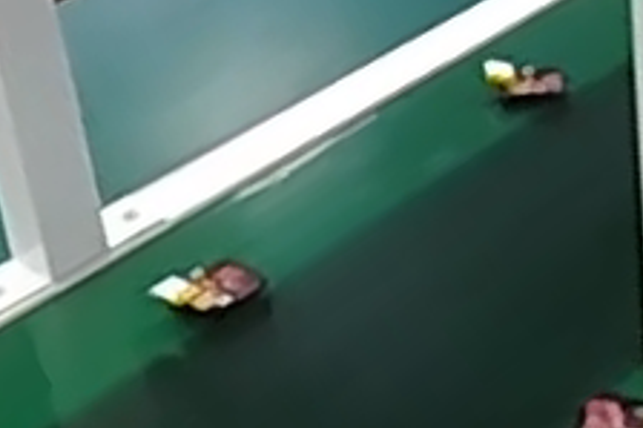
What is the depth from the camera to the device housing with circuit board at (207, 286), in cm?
86.2
